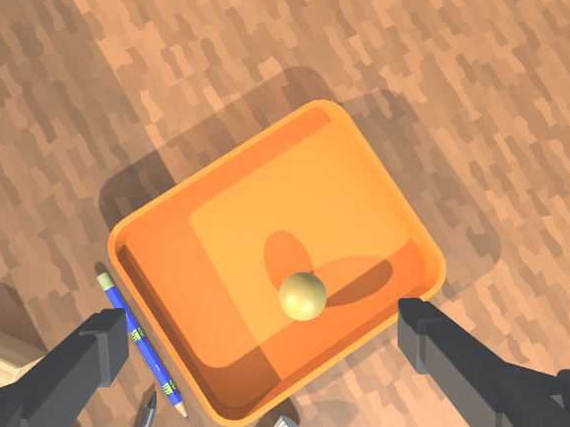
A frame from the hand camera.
The pencil at pixel (x=143, y=345) has a depth from the camera of 36.4 cm.
The tray at pixel (x=265, y=235) sits 38.6 cm from the camera.
The ball at pixel (x=302, y=296) lies at roughly 34.4 cm from the camera.
